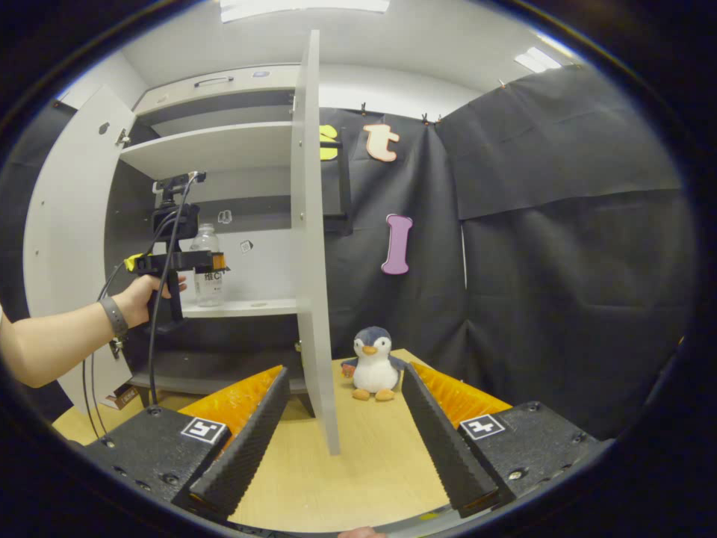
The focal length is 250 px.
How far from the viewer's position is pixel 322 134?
0.972 metres

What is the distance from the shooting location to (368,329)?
2.101ft

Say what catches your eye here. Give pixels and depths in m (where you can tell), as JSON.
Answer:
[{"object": "plush penguin", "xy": [373, 364], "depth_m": 0.658}, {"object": "bottle", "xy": [208, 291], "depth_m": 0.454}, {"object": "wooden table", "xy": [353, 463]}]

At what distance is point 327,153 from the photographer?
968mm

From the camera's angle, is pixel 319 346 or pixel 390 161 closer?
pixel 319 346

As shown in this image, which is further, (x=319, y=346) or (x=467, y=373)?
(x=467, y=373)

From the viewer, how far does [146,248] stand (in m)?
0.538

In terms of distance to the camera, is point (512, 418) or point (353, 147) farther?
point (353, 147)

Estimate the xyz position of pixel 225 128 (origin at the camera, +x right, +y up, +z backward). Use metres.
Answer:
(-0.282, 0.359, -0.381)

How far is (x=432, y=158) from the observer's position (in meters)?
1.067

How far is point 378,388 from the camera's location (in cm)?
65.4

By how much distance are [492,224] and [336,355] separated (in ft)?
3.220

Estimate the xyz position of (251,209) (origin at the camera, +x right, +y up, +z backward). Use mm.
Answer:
(-336, 217, -685)

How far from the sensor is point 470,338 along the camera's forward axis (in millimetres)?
1080

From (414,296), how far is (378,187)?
0.590 m

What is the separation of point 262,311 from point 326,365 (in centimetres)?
27.0

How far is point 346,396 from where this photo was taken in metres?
0.655

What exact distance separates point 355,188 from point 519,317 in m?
0.947
